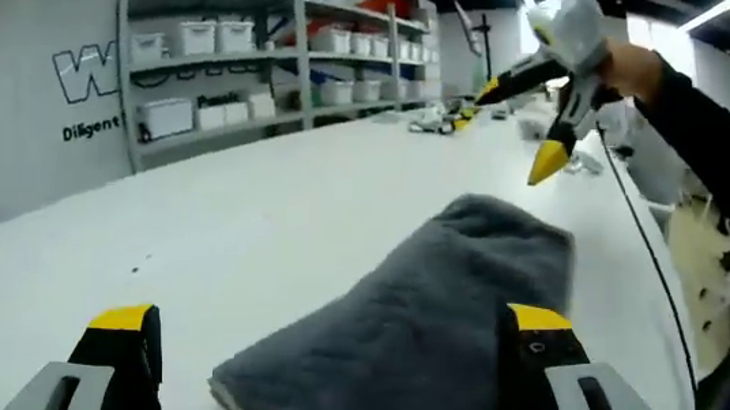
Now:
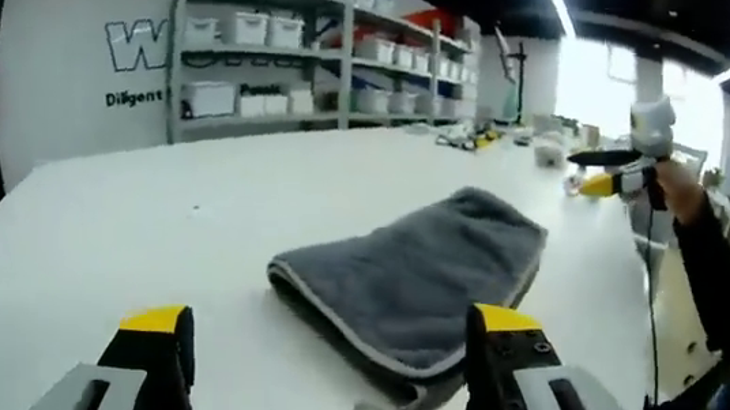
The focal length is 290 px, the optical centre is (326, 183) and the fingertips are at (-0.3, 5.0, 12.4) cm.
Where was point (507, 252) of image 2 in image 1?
[538, 284]
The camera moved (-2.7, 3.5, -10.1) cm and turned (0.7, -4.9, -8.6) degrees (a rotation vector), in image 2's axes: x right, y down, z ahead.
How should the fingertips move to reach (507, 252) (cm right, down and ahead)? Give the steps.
Same point in image 1: (538, 284)
Lens distortion: too large to triangulate
Estimated depth ≈ 26.3 cm
Right of the camera ≈ 19.6 cm
Down from the camera ≈ 7.5 cm
Offset = (right, down, depth) - fingertips = (19.6, 7.5, 26.3) - (-0.3, 5.0, 12.4) = (19.9, 2.5, 13.9) cm
If I closed now, would that point be between the fingertips? no
